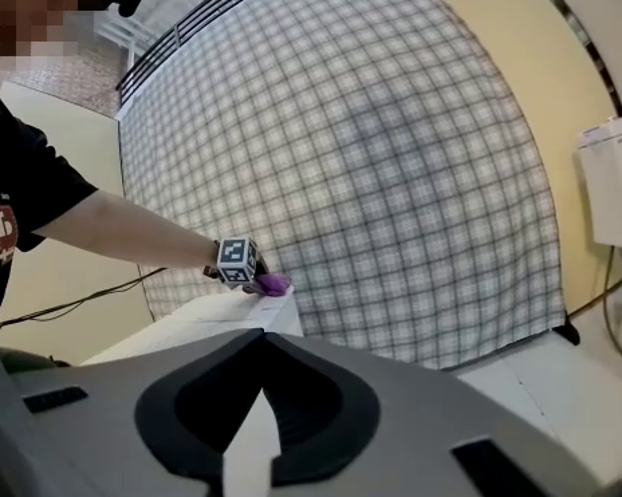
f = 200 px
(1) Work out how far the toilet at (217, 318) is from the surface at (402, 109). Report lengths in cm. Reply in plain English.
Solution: In the real scene, the toilet at (217, 318) and the surface at (402, 109) are separated by 80.1 cm, point to point.
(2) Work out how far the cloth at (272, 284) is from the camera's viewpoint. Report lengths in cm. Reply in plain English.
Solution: The cloth at (272, 284) has a depth from the camera of 51.6 cm.
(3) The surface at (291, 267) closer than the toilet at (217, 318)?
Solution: nope
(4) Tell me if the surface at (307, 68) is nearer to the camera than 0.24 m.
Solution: nope
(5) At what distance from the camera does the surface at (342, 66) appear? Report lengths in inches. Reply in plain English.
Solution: From the lens, the surface at (342, 66) is about 21.5 in away.
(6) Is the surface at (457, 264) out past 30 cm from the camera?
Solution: yep
